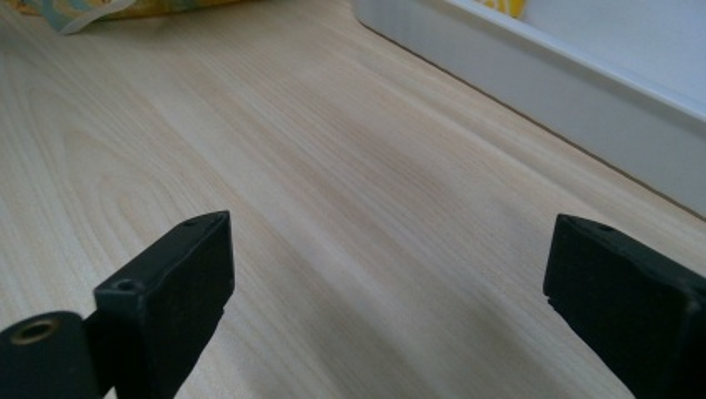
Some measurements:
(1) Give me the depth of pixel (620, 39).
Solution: 16.5 cm
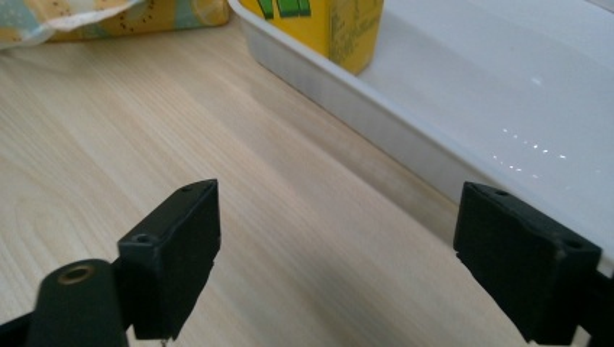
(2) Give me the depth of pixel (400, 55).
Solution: 19.4 cm
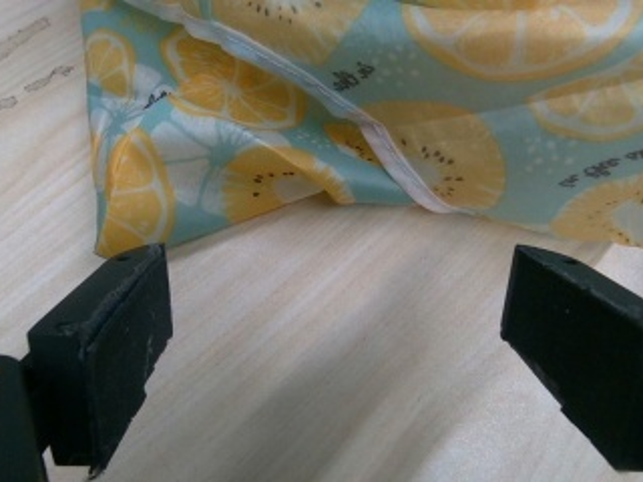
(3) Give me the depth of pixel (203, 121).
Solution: 11.6 cm
